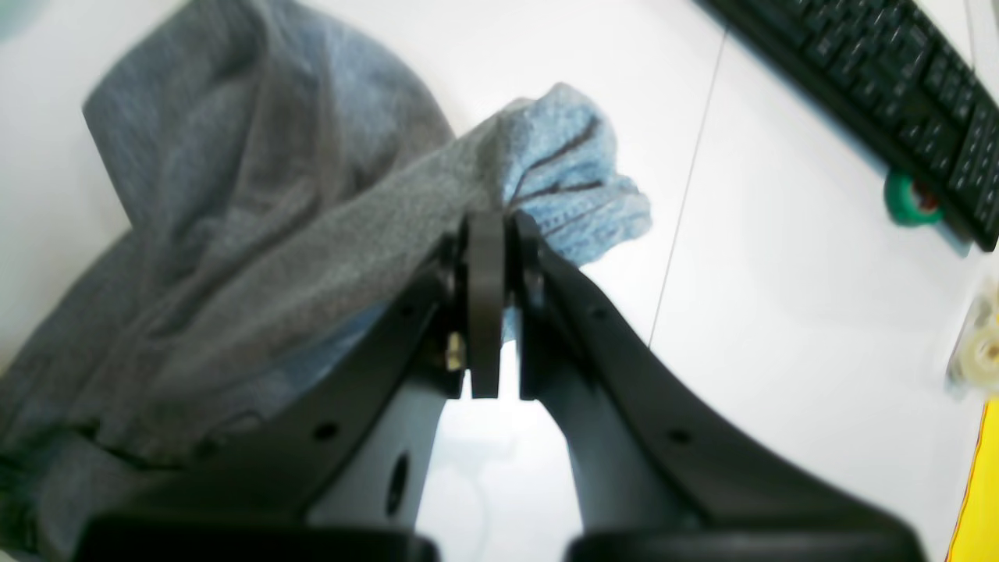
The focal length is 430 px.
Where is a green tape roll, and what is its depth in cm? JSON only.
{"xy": [906, 200], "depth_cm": 33.7}
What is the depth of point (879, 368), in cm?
34.3
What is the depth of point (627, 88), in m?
0.314
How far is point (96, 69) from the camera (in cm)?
25.6
